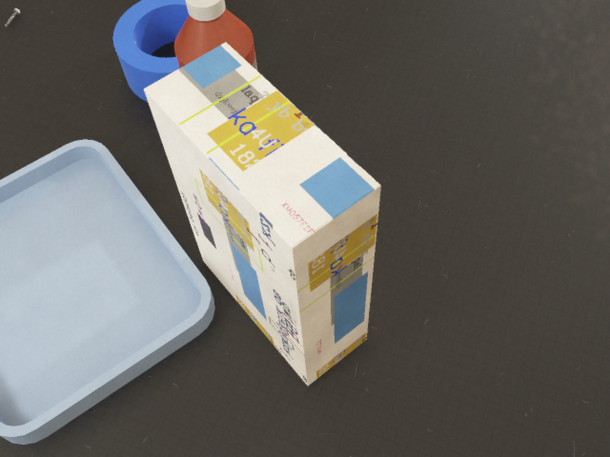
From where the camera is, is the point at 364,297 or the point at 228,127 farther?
the point at 364,297

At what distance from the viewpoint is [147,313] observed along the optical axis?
0.561 m

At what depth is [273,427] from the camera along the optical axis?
51.1 cm

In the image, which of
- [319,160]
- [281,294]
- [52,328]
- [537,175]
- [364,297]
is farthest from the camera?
[537,175]

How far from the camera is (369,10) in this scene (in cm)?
74.7

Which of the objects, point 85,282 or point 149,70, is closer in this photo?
point 85,282

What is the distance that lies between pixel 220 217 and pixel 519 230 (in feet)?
0.942

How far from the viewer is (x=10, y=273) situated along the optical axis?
1.925 feet

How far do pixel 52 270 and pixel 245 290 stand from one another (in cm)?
18.9

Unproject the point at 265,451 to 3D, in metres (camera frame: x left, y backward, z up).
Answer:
(0.029, -0.502, -0.165)

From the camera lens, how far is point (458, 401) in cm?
51.6

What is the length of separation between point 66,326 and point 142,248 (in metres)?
0.090

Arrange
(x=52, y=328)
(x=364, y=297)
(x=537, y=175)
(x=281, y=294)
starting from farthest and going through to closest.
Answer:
(x=537, y=175) → (x=52, y=328) → (x=364, y=297) → (x=281, y=294)

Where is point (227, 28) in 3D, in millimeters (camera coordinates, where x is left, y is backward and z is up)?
(62, -545, 161)

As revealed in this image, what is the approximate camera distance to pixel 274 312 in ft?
1.546

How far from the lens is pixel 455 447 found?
49.8cm

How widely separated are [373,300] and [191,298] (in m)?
0.151

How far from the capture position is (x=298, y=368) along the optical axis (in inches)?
20.30

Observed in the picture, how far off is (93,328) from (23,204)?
0.498 ft

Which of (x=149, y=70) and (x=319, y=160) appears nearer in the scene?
(x=319, y=160)

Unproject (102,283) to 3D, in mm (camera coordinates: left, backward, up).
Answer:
(172, -578, -47)

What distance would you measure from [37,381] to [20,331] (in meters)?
0.048

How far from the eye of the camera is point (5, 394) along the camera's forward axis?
0.530 metres
